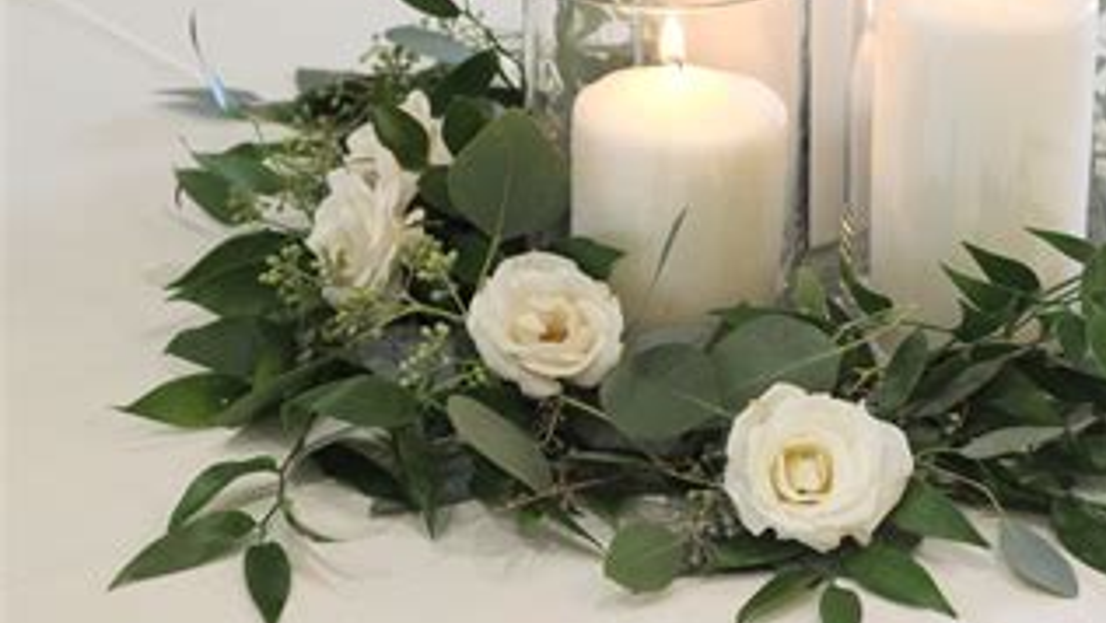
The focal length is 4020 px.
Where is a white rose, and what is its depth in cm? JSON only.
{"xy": [813, 467], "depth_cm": 126.8}
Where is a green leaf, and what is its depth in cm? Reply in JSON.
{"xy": [187, 547], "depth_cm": 127.1}
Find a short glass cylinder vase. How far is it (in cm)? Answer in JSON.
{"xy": [992, 36], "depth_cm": 133.7}
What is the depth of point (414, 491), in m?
1.290
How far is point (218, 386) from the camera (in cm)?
135.4
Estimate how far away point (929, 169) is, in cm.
135.4
